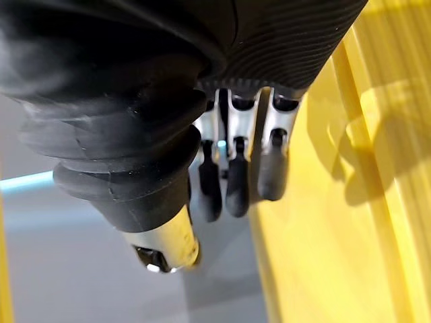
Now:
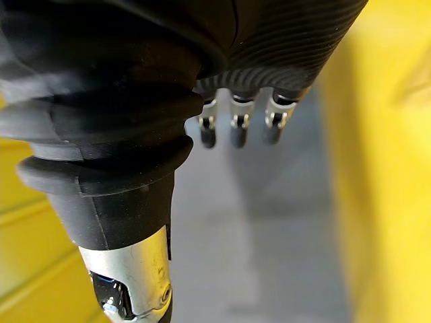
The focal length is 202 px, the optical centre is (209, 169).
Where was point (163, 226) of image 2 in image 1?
on the gripper
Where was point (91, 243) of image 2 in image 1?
on the gripper
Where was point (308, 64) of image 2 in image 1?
on the gripper
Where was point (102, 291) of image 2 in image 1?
on the gripper
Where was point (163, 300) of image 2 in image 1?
on the gripper
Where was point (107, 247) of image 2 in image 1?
on the gripper
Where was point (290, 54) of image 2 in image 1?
on the gripper
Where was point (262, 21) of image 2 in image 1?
on the gripper
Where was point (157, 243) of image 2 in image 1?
on the gripper
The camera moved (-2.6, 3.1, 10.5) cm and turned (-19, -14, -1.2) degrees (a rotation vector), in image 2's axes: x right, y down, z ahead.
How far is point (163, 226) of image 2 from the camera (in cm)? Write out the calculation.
Same point in image 1: it moves with the camera, so can't triangulate
Depth by eye ≈ 8.8 cm
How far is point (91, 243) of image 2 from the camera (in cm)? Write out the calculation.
Same point in image 1: it moves with the camera, so can't triangulate
Depth by eye ≈ 7.7 cm
